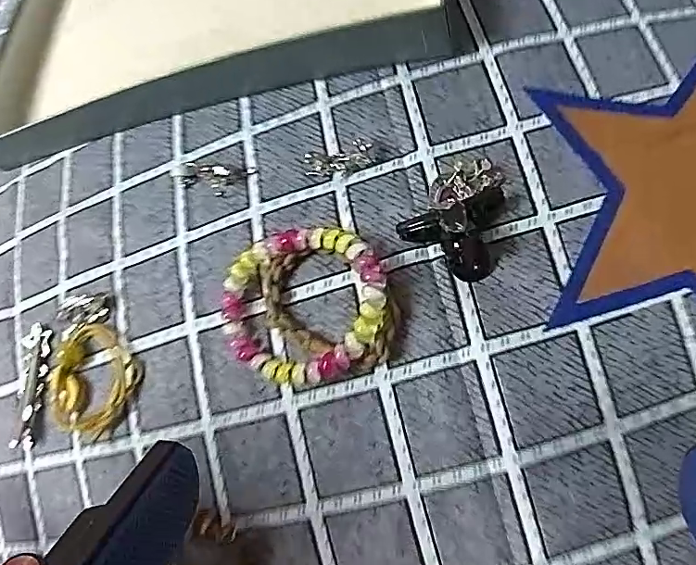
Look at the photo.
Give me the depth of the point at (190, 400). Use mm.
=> 237 mm
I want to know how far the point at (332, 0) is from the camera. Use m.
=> 0.273 m
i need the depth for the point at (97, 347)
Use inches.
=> 10.2 in
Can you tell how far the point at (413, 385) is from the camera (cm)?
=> 21.1 cm
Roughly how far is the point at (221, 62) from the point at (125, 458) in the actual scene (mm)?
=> 183 mm
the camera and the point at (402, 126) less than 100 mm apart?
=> Nope
